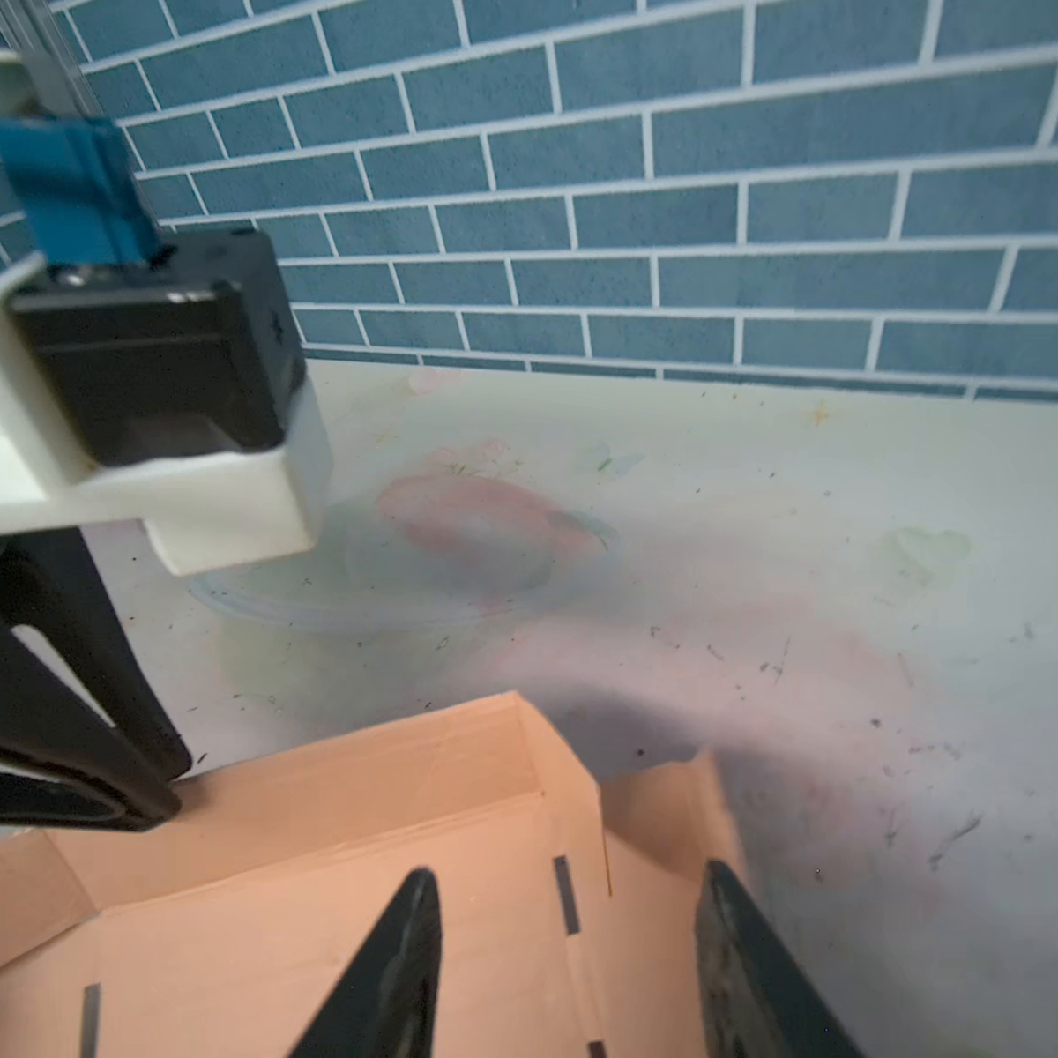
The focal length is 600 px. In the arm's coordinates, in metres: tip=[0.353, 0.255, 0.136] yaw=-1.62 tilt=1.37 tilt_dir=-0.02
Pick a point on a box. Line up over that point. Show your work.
Box: at (212, 920)
Where the gripper would land: below the image
Gap right in the image ≈ -0.127 m
Gap up in the image ≈ 0.041 m
Image right, in the arm's axes = (cos(yaw), sin(yaw)) = (cos(-1.62), sin(-1.62)) = (-0.049, -0.999)
Image up, in the arm's axes = (-sin(yaw), cos(yaw)) = (0.999, -0.049)
Move = gap right × image right + gap up × image up = -0.127 × (-0.049, -0.999) + 0.041 × (0.999, -0.049) = (0.047, 0.125) m
New position = tip + move = (0.353, 0.255) + (0.047, 0.125) = (0.400, 0.380) m
Length of the move = √(0.047² + 0.125²) = 0.134 m
Lined up before moving (within 0.02 m)? 0.134 ≥ 0.02, so no
